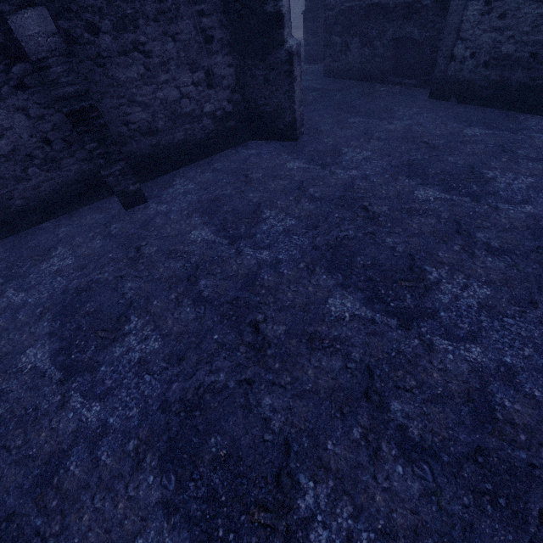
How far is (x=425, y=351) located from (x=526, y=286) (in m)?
1.84

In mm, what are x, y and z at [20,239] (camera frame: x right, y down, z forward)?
(-6118, -776, 6625)

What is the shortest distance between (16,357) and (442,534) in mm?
5720

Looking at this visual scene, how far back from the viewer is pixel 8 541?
8.64 ft

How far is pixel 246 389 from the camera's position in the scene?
331 centimetres

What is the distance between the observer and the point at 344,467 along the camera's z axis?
2648 millimetres

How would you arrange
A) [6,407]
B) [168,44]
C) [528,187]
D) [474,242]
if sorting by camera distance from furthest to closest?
1. [168,44]
2. [528,187]
3. [474,242]
4. [6,407]

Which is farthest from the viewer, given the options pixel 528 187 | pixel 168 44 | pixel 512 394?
pixel 168 44

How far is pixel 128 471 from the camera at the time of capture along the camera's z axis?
289cm

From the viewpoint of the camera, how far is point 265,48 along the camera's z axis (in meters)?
6.89

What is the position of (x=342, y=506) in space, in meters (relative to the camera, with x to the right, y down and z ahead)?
(0.64, 2.13, 2.45)

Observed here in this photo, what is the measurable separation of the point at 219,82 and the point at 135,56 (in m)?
2.10

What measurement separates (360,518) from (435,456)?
3.02 feet

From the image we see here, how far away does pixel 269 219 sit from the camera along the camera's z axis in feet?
18.7

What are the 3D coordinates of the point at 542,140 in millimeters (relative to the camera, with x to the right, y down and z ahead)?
(6244, -3019, 6254)

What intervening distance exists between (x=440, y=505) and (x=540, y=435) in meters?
1.22

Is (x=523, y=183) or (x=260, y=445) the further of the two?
(x=523, y=183)

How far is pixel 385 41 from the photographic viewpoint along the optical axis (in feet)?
33.1

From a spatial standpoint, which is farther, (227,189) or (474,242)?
(227,189)

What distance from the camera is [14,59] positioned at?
5.31m

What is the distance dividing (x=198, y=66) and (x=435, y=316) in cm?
791

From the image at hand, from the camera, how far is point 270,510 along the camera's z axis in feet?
8.23

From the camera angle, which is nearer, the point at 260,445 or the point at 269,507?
the point at 269,507
